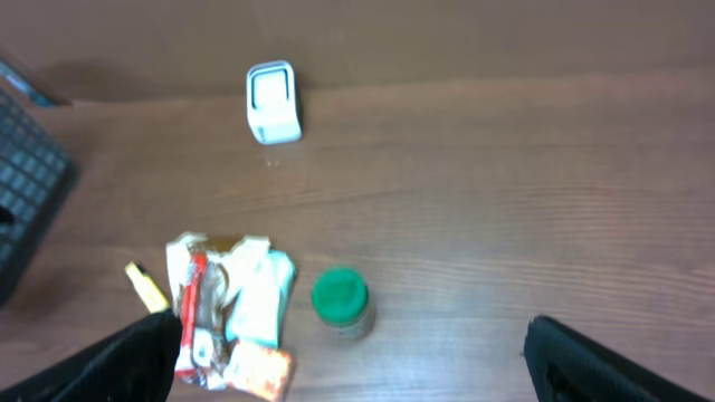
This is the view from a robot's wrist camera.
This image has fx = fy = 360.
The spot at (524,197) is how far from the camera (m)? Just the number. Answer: 0.535
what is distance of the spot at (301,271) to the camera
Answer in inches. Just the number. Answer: 21.1
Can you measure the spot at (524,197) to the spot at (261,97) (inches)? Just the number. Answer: 18.6
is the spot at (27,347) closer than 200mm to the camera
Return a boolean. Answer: False
